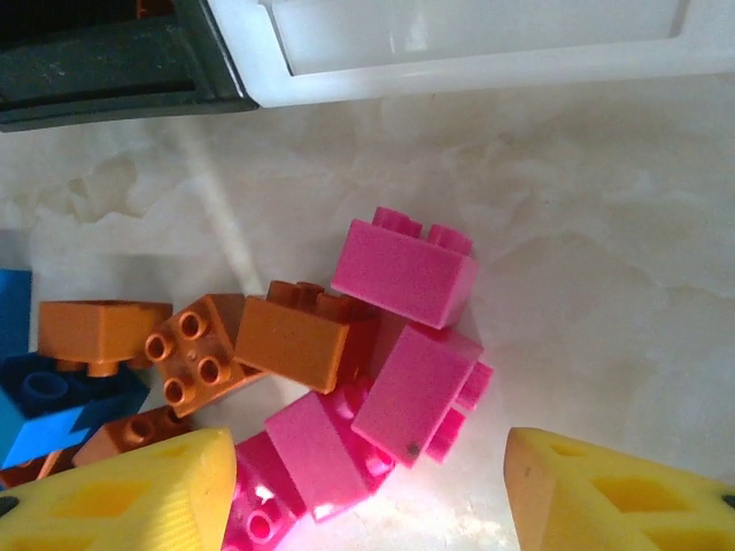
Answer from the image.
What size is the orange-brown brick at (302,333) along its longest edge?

4.0 cm.

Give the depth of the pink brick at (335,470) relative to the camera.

11.8 cm.

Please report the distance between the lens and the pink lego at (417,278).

11.2 cm.

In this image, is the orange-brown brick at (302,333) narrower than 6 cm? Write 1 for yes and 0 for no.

1

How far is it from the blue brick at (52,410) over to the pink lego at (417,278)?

12.7 cm.

